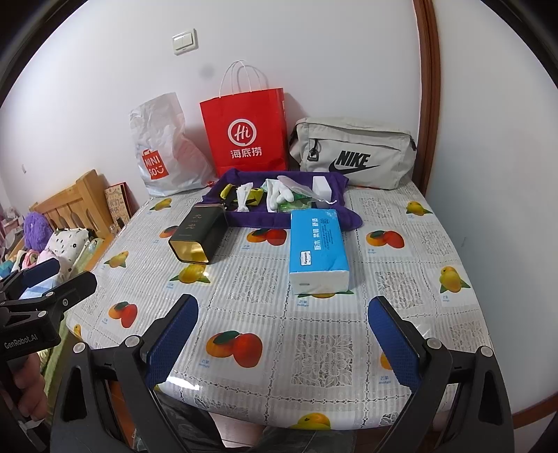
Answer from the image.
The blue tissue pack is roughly 8 centimetres across.
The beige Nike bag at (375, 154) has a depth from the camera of 52 centimetres.
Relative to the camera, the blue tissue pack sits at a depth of 30 centimetres.
